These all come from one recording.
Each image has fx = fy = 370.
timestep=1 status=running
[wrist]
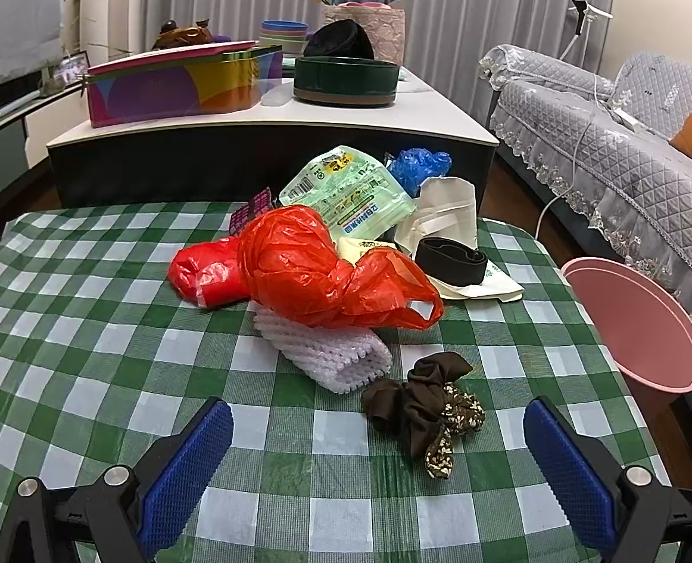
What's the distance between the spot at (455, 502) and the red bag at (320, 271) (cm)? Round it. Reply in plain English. approx 15 centimetres
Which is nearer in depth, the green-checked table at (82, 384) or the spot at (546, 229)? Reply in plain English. The green-checked table at (82, 384) is closest.
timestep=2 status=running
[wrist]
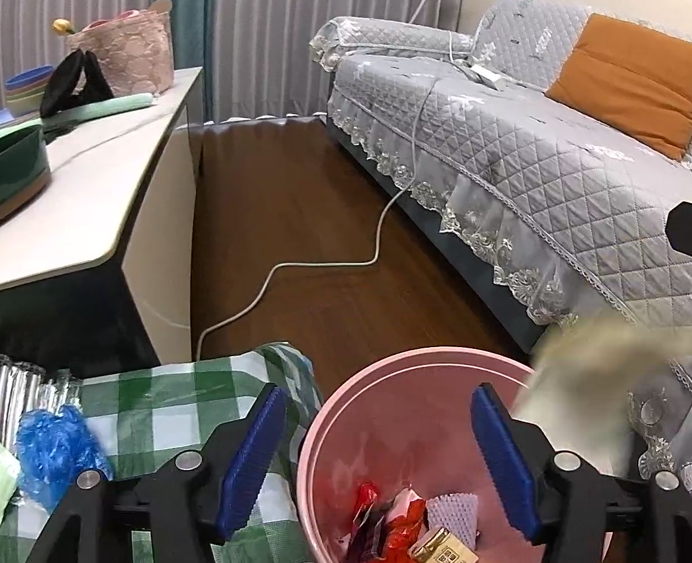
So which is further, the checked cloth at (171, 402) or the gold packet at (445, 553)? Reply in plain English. The gold packet, by depth.
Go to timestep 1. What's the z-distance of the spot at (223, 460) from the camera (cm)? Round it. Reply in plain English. 18 centimetres or so.
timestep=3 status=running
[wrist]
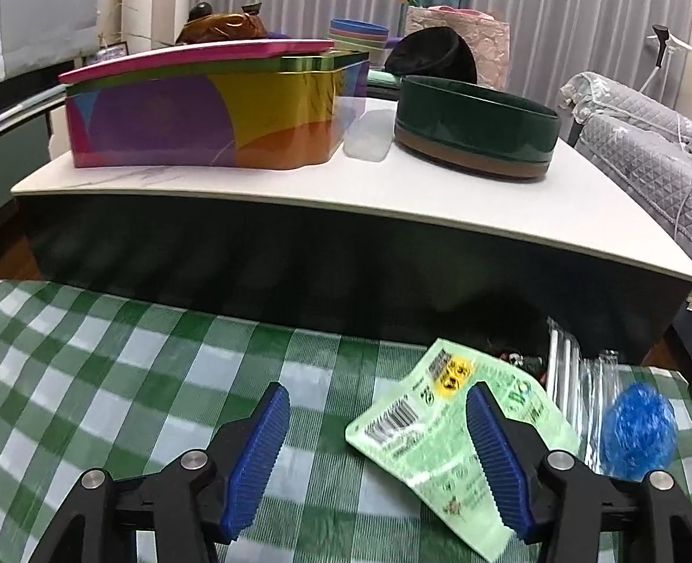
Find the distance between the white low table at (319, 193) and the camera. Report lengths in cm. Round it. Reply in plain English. Close to 20 centimetres.
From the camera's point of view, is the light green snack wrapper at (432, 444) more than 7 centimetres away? Yes.
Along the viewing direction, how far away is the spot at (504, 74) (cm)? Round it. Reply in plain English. Looks like 61 centimetres.
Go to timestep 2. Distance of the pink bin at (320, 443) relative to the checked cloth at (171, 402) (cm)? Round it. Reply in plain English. 11 centimetres or so.
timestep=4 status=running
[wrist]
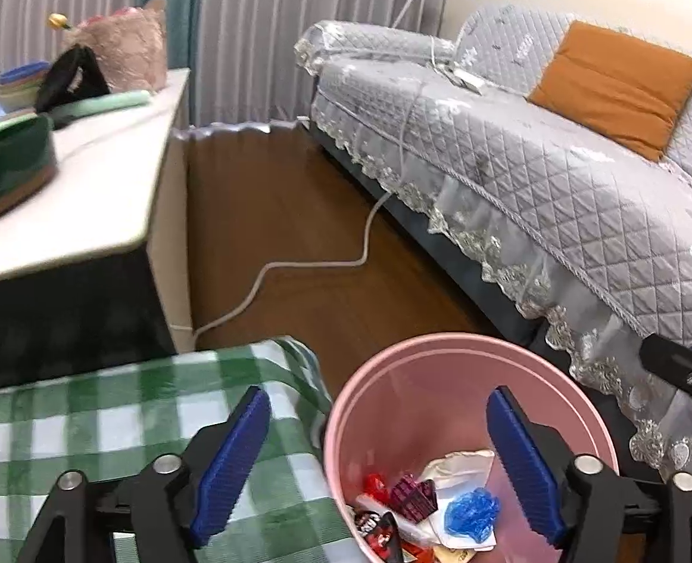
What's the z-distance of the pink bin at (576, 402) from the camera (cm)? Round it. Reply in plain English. About 28 centimetres from the camera.
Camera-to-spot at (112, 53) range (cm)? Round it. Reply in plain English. Around 48 centimetres.
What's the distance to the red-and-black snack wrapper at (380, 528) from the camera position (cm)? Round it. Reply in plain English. Roughly 28 centimetres.
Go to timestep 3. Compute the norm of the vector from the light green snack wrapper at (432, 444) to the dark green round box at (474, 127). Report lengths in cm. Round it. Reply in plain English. Around 21 centimetres, point to point.
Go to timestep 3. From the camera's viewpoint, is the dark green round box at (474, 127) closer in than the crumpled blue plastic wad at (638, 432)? No.
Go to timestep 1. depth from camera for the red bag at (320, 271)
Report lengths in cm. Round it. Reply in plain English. I'd estimate 21 centimetres.
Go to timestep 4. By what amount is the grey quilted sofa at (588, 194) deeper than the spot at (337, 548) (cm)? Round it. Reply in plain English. The grey quilted sofa at (588, 194) sits 27 centimetres further back.
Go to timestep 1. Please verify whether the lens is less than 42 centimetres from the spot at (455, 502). Yes.
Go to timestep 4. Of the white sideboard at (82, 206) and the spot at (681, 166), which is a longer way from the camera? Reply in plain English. The more distant is the spot at (681, 166).
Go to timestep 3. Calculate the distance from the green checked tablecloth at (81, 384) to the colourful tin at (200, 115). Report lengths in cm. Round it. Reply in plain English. About 20 centimetres.
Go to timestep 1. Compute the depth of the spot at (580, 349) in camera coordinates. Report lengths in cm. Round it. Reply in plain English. 26 centimetres from the camera.
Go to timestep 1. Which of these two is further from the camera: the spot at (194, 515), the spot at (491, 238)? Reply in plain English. That would be the spot at (491, 238).
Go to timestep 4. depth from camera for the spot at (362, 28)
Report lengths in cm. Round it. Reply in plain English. Roughly 131 centimetres.
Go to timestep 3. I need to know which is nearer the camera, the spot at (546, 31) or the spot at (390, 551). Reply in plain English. The spot at (390, 551) is the nearer one.
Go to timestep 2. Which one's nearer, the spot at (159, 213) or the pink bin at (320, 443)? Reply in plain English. That's the pink bin at (320, 443).
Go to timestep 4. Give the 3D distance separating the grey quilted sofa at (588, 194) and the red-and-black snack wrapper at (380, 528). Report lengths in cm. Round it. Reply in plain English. About 49 centimetres.
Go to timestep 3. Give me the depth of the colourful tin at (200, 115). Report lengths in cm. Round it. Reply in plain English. I'd say 21 centimetres.
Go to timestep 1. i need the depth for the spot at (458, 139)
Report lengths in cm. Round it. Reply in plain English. Roughly 37 centimetres from the viewpoint.
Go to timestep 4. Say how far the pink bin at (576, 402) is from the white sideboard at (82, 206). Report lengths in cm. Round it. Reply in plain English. Close to 45 centimetres.
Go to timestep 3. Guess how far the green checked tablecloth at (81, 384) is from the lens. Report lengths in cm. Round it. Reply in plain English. The green checked tablecloth at (81, 384) sits about 20 centimetres away.
